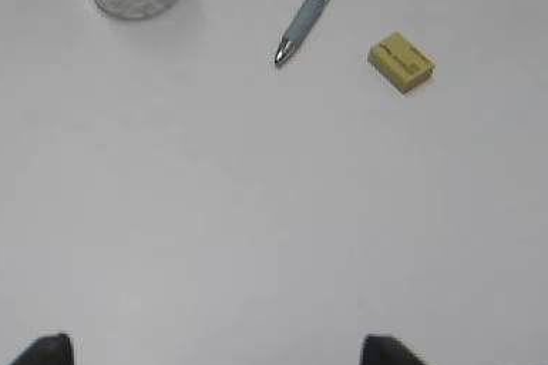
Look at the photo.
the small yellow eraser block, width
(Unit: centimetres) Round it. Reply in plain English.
Somewhere near 2 centimetres.

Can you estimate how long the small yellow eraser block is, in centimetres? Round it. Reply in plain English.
Estimated 3 centimetres.

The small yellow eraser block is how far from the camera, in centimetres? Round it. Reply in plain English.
About 40 centimetres.

